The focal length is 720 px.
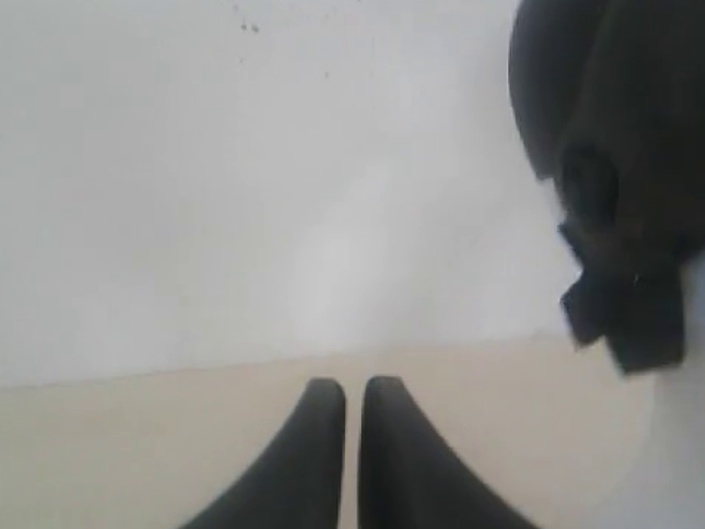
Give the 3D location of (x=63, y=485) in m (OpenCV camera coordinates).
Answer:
(-0.214, 0.164, 0.545)

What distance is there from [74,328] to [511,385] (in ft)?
1.361

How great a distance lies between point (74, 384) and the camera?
2.257 ft

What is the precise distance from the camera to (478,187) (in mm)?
681

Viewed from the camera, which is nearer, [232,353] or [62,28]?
[62,28]

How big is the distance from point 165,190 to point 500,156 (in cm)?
30.6

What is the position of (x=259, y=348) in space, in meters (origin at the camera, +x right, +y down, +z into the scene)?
(-0.091, 0.082, 0.704)

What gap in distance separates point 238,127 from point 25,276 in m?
0.228

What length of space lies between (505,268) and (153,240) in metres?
0.338

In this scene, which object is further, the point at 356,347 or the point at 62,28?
the point at 356,347

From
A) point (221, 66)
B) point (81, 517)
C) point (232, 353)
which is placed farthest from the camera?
point (232, 353)

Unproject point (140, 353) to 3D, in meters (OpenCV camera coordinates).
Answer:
(-0.199, 0.083, 0.685)

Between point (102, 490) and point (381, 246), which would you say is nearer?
point (102, 490)

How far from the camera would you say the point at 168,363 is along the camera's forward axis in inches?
27.29

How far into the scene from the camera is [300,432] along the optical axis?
0.310 ft

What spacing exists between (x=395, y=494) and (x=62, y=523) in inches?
19.29

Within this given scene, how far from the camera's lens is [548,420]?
636 millimetres

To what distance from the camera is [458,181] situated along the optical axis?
0.676 m

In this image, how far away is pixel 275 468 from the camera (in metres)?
0.085

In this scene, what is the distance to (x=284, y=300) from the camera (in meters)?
0.689

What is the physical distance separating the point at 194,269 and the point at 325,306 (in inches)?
5.06

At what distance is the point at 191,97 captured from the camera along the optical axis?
1.995 ft

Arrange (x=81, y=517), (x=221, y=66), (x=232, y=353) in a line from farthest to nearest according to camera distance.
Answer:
1. (x=232, y=353)
2. (x=221, y=66)
3. (x=81, y=517)
